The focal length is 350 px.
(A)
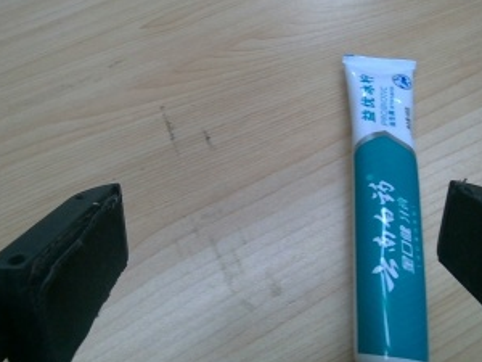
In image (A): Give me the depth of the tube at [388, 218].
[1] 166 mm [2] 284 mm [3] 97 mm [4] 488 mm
1

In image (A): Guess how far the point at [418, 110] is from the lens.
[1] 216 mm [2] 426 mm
1

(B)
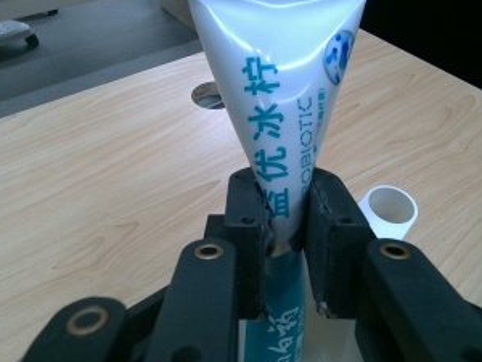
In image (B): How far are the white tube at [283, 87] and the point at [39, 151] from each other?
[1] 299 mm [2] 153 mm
1

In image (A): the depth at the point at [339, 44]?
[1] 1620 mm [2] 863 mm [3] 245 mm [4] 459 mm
3

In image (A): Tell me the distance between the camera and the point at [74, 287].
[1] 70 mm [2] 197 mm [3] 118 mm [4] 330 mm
1

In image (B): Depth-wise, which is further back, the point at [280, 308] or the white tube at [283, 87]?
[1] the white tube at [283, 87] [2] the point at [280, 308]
2

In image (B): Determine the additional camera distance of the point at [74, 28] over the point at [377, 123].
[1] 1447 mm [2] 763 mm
1

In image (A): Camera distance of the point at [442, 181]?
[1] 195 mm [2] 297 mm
1

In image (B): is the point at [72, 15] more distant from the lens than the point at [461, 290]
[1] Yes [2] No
1

